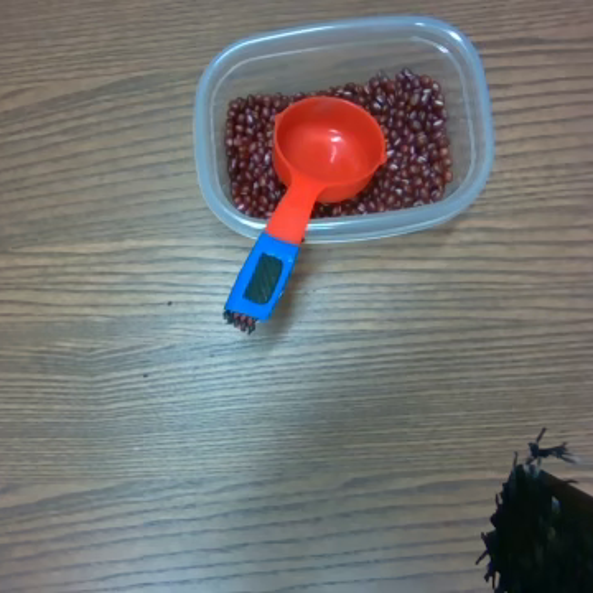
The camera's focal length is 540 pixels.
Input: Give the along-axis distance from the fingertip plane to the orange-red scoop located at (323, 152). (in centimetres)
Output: 26.8 centimeters
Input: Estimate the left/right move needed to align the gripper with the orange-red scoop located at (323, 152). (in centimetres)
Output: 4.7 centimeters right
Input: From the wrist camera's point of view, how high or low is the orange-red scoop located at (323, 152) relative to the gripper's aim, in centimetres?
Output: 1.3 centimeters up
